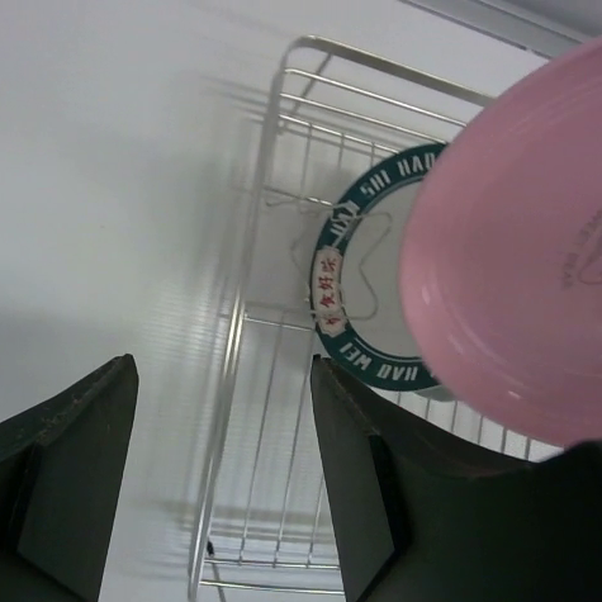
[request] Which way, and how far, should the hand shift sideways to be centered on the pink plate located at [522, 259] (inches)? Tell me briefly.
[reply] It comes to 4.9 inches right.
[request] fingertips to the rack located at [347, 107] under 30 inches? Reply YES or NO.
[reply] YES
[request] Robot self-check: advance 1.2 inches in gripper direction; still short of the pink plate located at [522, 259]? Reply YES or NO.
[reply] YES
